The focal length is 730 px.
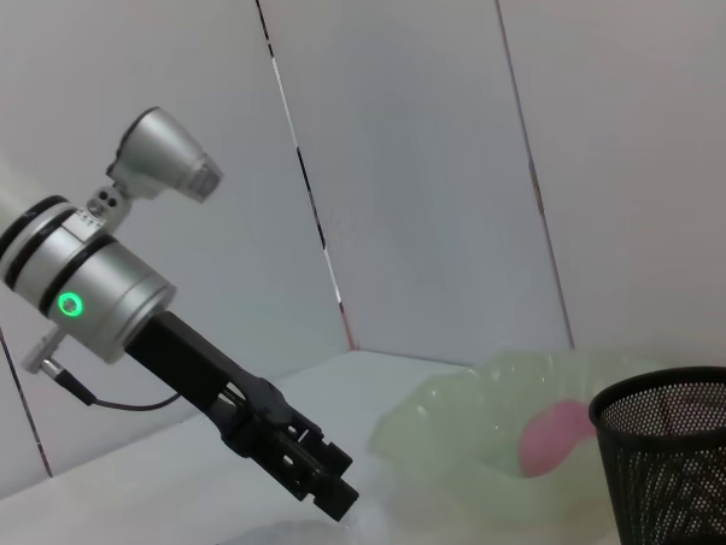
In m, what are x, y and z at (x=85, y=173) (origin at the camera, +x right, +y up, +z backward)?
(-0.313, 0.112, -0.829)

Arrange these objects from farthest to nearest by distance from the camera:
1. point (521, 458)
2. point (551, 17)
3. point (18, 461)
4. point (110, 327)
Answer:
point (18, 461) > point (551, 17) > point (521, 458) > point (110, 327)

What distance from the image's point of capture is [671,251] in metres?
0.547

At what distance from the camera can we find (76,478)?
0.784m

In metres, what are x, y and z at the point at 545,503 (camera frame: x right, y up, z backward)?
(0.109, -0.138, -0.441)

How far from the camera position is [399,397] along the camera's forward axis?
2.512 feet

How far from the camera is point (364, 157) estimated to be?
842mm

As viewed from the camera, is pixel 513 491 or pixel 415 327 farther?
pixel 415 327

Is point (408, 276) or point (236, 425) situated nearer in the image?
point (236, 425)

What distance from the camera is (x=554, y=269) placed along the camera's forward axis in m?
0.654

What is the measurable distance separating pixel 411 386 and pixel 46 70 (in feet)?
1.727

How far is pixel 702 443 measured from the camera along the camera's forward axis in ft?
1.015

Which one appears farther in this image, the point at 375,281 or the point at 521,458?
the point at 375,281

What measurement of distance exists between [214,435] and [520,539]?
0.433 m

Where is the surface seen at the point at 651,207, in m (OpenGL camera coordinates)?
(0.216, 0.048, -0.550)

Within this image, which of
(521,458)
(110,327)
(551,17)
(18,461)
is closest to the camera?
(110,327)

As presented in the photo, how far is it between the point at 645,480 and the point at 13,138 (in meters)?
0.721

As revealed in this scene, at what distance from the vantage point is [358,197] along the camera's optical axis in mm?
878

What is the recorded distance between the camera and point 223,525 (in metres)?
0.579

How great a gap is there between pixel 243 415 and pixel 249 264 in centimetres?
52.2

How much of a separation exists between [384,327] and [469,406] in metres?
0.339

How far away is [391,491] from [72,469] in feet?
1.438

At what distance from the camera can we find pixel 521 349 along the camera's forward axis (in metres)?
0.722
